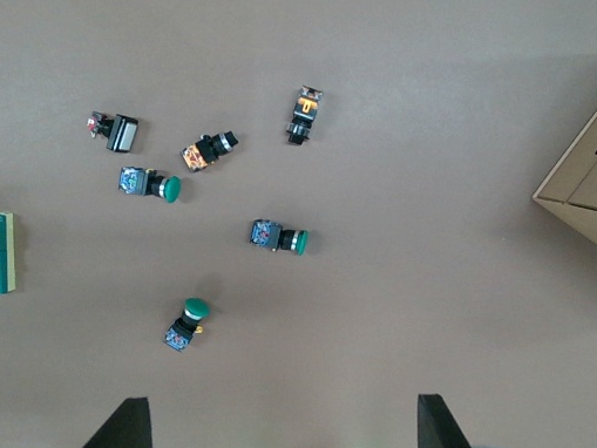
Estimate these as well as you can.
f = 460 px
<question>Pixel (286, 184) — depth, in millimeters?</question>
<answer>662</answer>
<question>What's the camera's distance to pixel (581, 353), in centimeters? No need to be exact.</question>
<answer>68</answer>
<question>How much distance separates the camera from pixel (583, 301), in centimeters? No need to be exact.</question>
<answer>66</answer>
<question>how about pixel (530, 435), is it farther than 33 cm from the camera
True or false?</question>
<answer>True</answer>
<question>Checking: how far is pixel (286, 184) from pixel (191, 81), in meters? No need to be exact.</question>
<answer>0.20</answer>
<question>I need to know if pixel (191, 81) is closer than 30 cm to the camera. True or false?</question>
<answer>False</answer>
